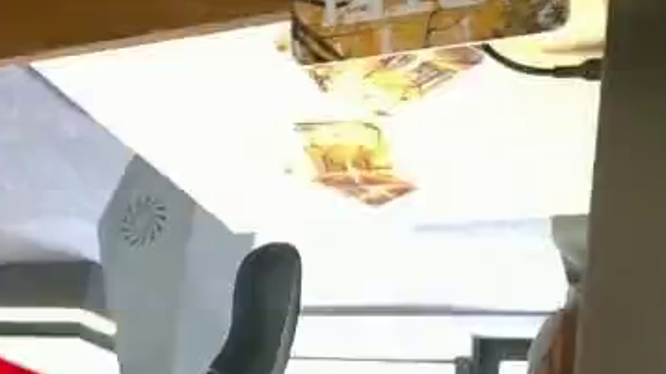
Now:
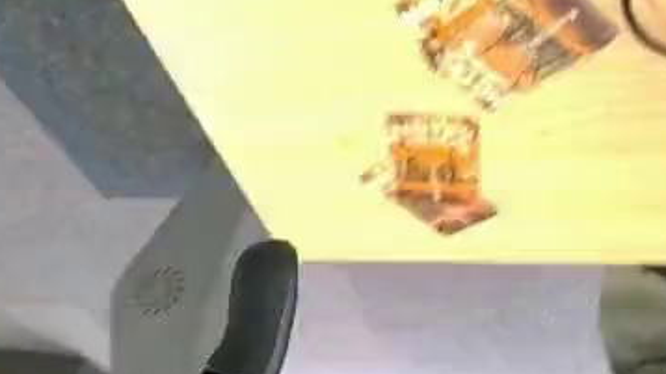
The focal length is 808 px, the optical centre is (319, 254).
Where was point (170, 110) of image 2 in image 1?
hidden
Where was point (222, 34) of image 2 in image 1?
[123, 75]
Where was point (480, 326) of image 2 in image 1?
hidden
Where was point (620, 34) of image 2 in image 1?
[484, 57]
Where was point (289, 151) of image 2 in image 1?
[212, 156]
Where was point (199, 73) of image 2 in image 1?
[111, 104]
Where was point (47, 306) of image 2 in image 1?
[46, 220]
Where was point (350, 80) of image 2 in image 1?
[251, 102]
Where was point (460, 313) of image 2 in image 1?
hidden
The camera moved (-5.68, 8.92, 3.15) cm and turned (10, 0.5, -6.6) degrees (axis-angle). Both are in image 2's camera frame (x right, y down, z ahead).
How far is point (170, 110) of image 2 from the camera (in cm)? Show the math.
Match in image 1: hidden, so can't triangulate
Depth ≈ 182.8 cm
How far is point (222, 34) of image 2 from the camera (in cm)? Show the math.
Match in image 1: (123, 75)
Lens distortion: small
With the camera's turn undone = (123, 75) rotated by (-10, -0.5, 6.6) degrees = (134, 197)
Disparity in y = 197 − 34 = 163 px
Pixels from centre = 197 − 254 = -57 px
Depth = (focal length × move down − pixels from centre × move ahead) / disparity = (808 × 8.92 − (-57) × 3.15) / 163 = (7207.36 − (-179.55)) / 163 = 7386.91 / 163 = 45.3 cm
